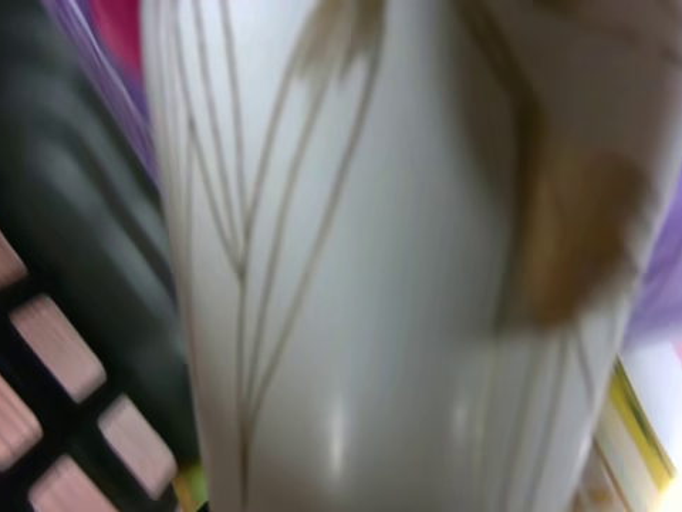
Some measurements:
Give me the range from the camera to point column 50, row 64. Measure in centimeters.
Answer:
Measured from the camera, point column 50, row 64 is 12.5 centimeters away.
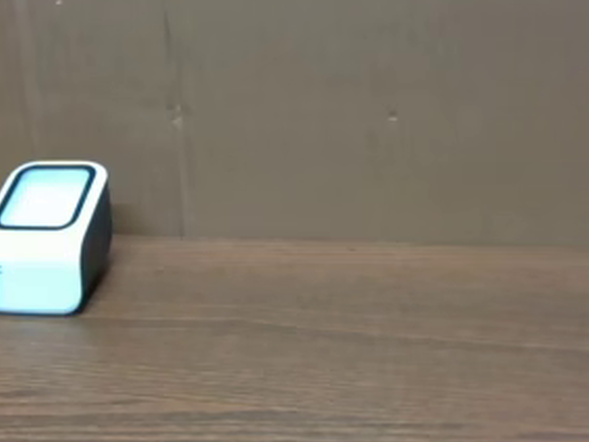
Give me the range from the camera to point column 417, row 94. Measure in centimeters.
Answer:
Measured from the camera, point column 417, row 94 is 59.3 centimeters away.
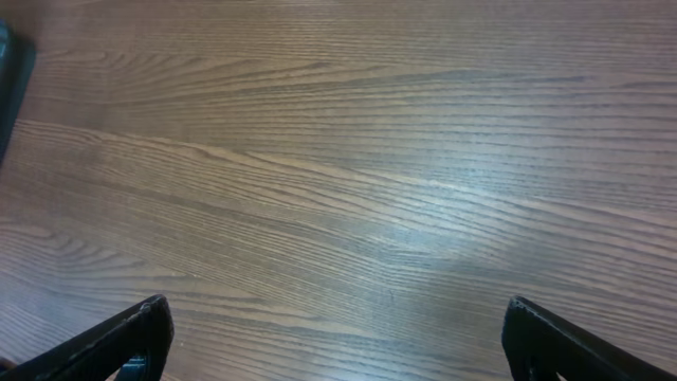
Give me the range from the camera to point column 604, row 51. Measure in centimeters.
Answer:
Measured from the camera, point column 604, row 51 is 31.7 centimeters away.
